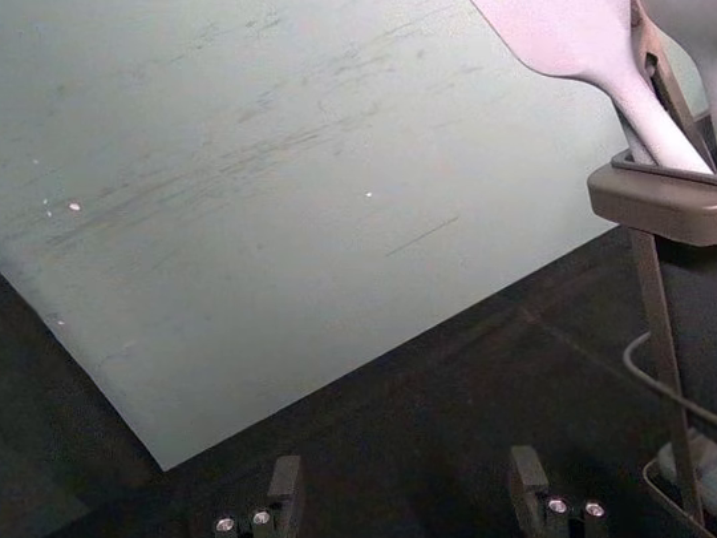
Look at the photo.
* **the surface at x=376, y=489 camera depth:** 338 millimeters
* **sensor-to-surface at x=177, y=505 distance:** 403 millimeters
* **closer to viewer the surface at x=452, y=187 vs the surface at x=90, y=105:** The surface at x=90, y=105
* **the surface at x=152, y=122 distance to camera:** 593 millimeters
